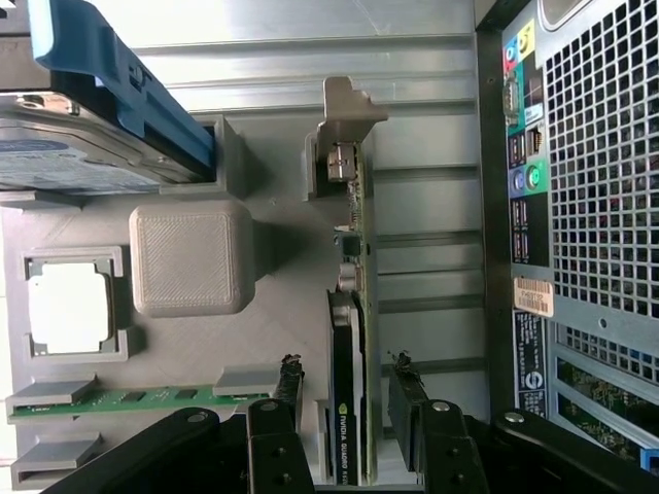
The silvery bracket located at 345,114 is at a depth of 4.7 in.
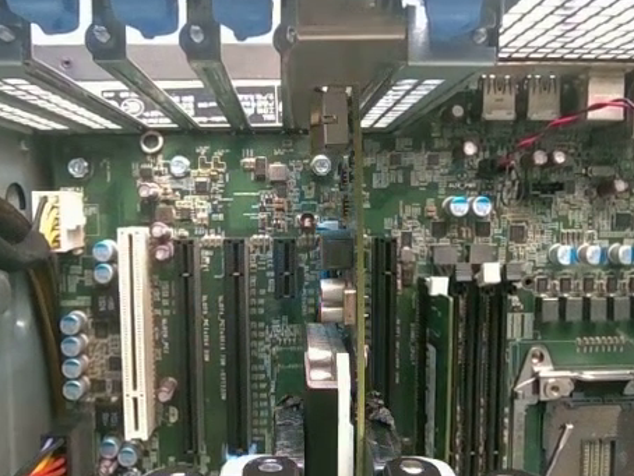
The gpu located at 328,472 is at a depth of 5.0 in.
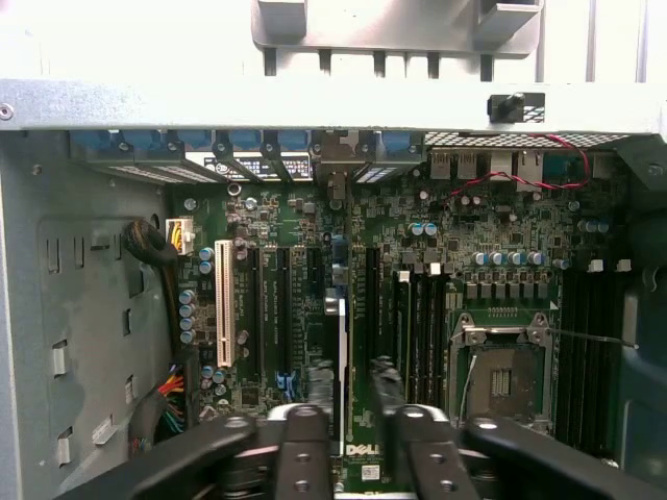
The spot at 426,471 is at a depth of 3.2 in.
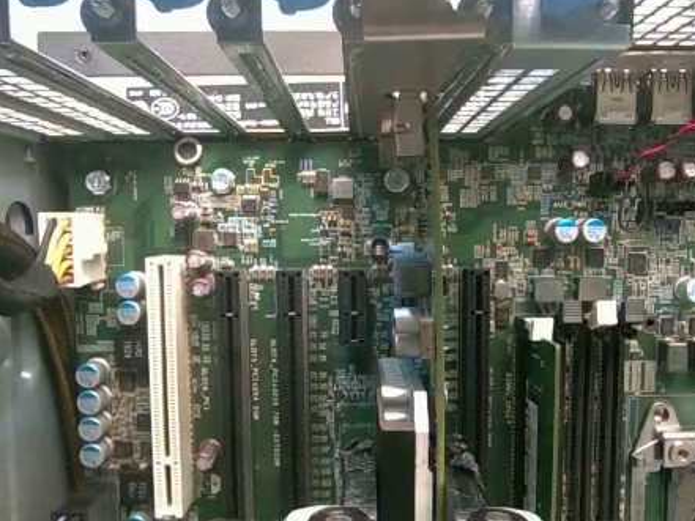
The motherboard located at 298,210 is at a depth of 8.3 in.
